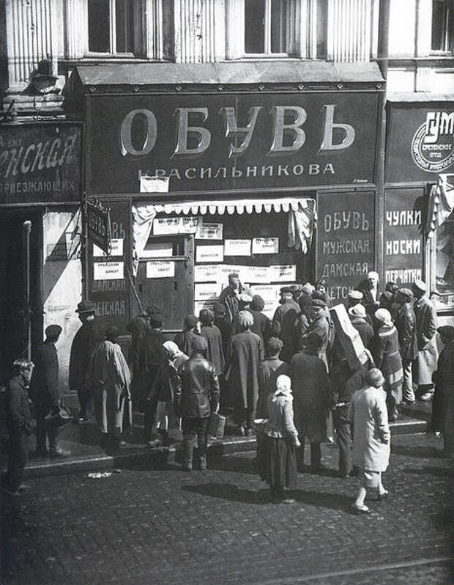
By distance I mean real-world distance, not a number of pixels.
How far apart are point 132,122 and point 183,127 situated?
0.82m

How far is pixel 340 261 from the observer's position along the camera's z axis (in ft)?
57.2

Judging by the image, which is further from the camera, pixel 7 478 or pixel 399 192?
pixel 399 192

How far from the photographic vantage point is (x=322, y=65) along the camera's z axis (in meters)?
16.6

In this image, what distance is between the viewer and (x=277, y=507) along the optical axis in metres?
11.4

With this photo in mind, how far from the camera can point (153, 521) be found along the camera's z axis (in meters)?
10.9

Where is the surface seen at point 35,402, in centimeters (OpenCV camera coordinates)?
(-234, 135, 1264)

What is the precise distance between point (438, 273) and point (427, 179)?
168cm

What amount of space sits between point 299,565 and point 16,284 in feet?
25.0

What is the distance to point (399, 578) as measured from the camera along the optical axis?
982 cm

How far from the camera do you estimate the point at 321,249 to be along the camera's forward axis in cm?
1731

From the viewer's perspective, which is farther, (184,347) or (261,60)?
(261,60)

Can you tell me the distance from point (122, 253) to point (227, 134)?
2.49 meters

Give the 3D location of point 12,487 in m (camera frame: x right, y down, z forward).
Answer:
(-2.42, 2.19, 11.69)

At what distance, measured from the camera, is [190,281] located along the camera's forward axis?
16.9 m

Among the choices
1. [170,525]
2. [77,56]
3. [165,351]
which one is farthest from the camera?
[77,56]

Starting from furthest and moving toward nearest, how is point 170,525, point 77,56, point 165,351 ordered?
1. point 77,56
2. point 165,351
3. point 170,525

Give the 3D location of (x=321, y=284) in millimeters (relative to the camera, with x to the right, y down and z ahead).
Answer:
(1491, -122, 16406)

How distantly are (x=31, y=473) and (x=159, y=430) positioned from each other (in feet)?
6.37

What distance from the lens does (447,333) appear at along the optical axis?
13320 millimetres

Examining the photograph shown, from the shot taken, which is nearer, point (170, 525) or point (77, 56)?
point (170, 525)

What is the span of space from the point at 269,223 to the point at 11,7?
539 cm

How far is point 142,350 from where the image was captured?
1340 cm
